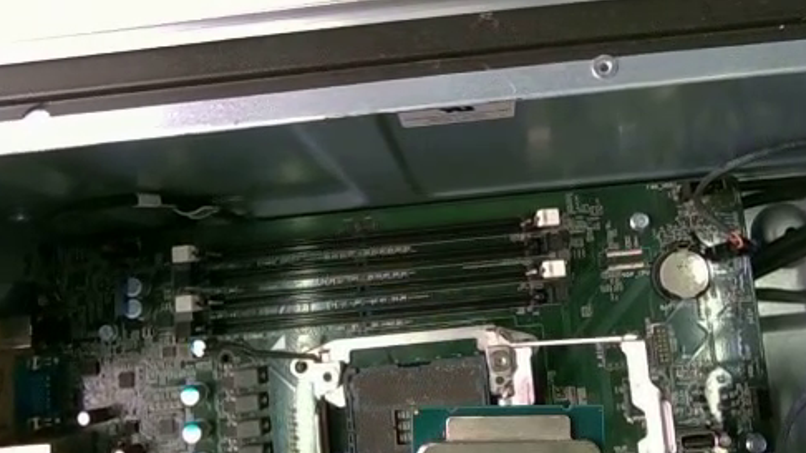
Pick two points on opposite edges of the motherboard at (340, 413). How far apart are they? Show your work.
Physical size: about 29.5 cm
Opposite edges: (33, 434), (766, 386)
Size in pixels = sqrt((766 - 33)^2 + (434 - 386)^2) = 735 px
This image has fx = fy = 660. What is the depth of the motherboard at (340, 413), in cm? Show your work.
Distance from the camera = focal length * physical size / size in pixels = 660 * 29.5 / 735 = 26.5 cm
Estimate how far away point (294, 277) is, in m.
0.28
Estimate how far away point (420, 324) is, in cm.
27.3
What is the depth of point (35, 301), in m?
0.27
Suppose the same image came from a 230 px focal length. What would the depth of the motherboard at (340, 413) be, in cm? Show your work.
Distance from the camera = focal length * physical size / size in pixels = 230 * 29.5 / 735 = 9.2 cm
